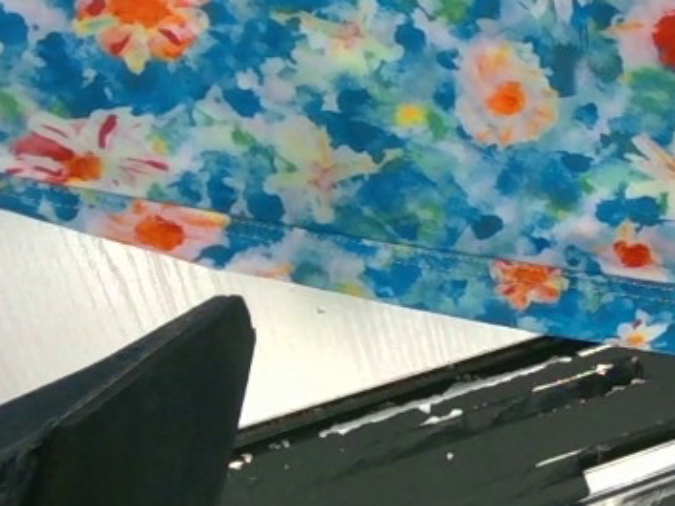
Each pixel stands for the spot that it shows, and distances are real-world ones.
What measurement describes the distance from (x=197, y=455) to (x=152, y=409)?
18 mm

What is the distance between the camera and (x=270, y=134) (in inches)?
11.06

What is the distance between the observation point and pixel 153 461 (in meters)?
0.11

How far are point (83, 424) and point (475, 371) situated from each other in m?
0.23

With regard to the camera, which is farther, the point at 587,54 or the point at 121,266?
the point at 121,266

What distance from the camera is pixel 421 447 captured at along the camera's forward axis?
1.017ft

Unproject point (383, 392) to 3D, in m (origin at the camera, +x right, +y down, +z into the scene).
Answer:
(0.018, 0.051, 0.308)

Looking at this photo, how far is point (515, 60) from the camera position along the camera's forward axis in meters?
0.27

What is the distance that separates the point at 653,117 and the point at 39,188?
0.667 feet

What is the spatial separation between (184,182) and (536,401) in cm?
15.0

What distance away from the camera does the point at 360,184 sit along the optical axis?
28.3 centimetres

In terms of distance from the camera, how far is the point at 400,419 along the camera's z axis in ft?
1.01

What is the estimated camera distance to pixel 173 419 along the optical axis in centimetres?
12.0

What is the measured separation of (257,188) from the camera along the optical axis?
285mm

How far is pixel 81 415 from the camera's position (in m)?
0.10

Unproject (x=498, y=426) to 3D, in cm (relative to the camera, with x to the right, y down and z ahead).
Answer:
(6.1, 6.6, 31.0)

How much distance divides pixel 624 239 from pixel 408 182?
0.08 m

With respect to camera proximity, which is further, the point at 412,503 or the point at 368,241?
the point at 412,503

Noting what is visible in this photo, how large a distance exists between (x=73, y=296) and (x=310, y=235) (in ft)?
0.27

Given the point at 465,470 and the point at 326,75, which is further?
the point at 465,470

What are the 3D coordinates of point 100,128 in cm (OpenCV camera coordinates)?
(-7.4, -4.0, 28.0)
